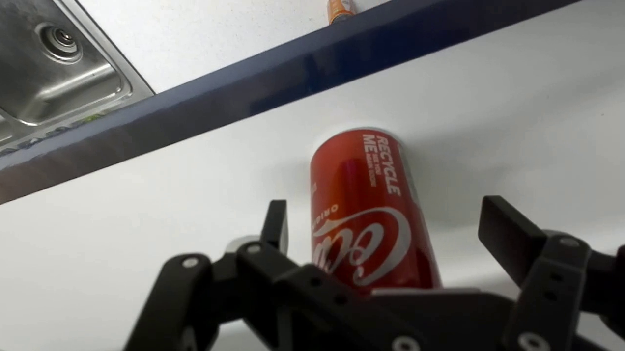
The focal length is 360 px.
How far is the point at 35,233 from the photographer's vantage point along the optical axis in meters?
0.254

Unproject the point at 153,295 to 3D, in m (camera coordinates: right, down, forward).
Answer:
(-0.041, 0.031, 0.093)

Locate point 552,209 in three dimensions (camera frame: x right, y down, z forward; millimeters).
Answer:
(162, 23, 241)

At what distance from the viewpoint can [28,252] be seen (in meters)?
0.271

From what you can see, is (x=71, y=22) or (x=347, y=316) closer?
(x=347, y=316)

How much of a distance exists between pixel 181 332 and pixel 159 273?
26 millimetres

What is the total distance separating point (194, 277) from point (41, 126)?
1.148m

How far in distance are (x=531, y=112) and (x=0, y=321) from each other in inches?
19.08

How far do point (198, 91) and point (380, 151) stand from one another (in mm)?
125

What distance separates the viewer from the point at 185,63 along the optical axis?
0.867 metres

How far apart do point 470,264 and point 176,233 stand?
8.92 inches

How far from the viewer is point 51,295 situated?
31.8cm

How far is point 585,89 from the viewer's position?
0.178 meters

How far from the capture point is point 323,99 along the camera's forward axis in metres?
0.181

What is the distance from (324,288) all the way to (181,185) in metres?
0.160

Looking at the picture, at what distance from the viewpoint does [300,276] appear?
0.093 meters

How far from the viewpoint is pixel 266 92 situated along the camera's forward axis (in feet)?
0.637

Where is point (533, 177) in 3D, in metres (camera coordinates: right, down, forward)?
(0.136, 0.001, 0.219)

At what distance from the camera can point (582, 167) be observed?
21.4 centimetres

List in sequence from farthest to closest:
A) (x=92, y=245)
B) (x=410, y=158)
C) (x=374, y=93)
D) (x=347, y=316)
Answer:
(x=92, y=245) → (x=410, y=158) → (x=374, y=93) → (x=347, y=316)

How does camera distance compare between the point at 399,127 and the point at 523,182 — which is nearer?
the point at 399,127

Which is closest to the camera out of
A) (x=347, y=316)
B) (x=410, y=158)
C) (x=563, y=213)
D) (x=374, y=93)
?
(x=347, y=316)

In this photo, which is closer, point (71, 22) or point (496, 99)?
point (496, 99)
